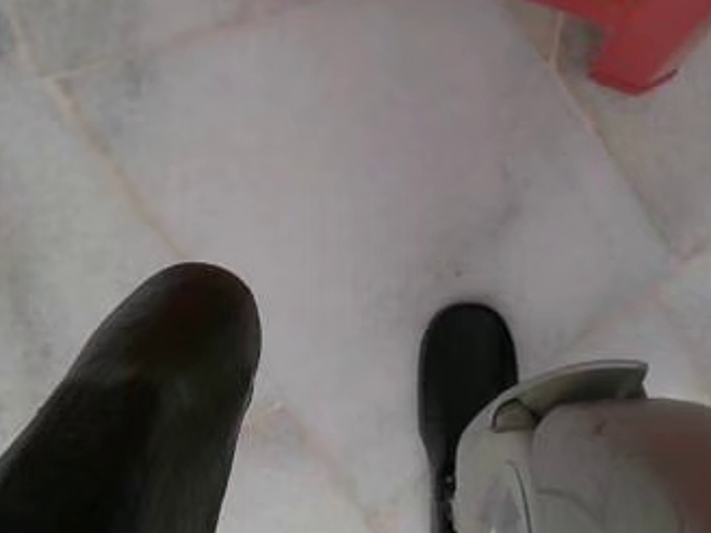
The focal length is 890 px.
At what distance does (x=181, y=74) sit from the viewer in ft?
2.011

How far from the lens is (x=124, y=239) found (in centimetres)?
61.9

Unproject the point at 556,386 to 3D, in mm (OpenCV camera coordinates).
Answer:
(71, 43, 305)

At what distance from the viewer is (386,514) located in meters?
0.620

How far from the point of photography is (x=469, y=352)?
1.956 feet

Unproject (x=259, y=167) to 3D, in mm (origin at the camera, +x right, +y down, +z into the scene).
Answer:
(-66, -68, 615)

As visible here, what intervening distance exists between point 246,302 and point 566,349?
54.2 centimetres

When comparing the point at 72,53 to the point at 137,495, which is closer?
the point at 137,495

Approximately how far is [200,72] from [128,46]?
0.051 meters

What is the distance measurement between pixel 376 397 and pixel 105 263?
20.9 centimetres

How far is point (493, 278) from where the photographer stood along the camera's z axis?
61.7 cm

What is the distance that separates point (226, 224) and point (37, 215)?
12.8 cm

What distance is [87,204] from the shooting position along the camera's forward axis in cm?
61.9

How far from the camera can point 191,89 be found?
613 millimetres

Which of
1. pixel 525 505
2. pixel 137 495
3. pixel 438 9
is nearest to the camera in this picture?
pixel 137 495

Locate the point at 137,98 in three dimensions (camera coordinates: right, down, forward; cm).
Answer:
(-14.7, -11.4, 61.4)

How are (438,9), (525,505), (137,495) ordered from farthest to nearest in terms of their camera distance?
(438,9) > (525,505) > (137,495)

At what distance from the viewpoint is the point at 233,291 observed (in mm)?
102

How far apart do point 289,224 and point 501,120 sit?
165 mm

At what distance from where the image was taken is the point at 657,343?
0.618 metres

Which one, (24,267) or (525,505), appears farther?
(24,267)

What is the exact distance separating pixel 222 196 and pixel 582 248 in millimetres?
255

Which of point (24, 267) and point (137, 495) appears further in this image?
point (24, 267)
